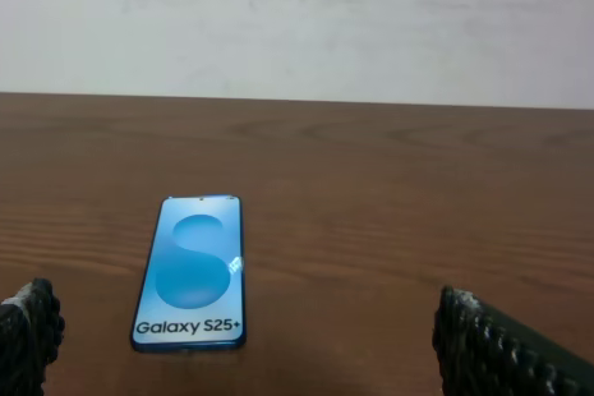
(1) Lateral offset direction of the phone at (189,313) relative to the TCP: left or right? Answer in a sentence.
Solution: Measured against the claw, the phone lies left.
(2) In gripper-forward terms, how far away is the phone from the tips? Roughly is fine. Answer in a sentence.
Solution: In the gripper's forward direction, the gap from the tips to the phone measures 14 centimetres.
(3) in my own camera frame should I move up or down so I'm pointing straight at the phone
Answer in a sentence.
Solution: In the camera picture, the jaws need to travel toward the phone by going down.
